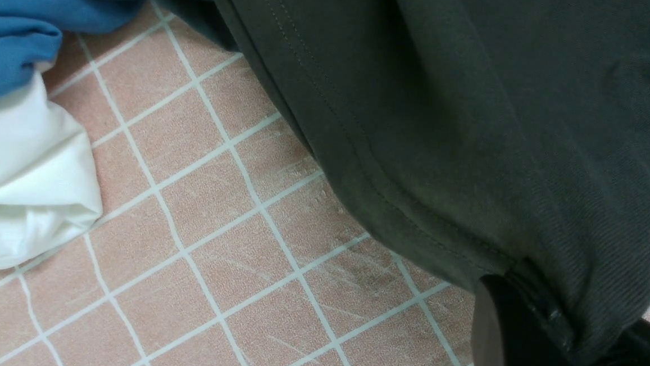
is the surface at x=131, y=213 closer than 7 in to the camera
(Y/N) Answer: N
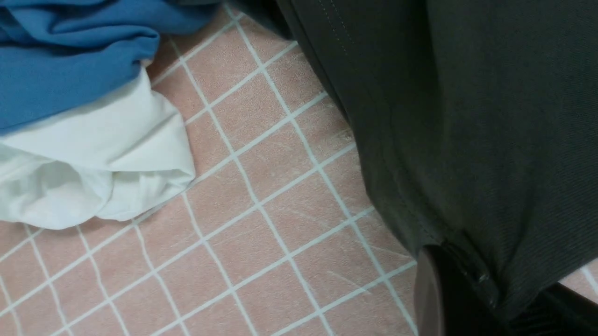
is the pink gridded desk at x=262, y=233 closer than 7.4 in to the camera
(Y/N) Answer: N
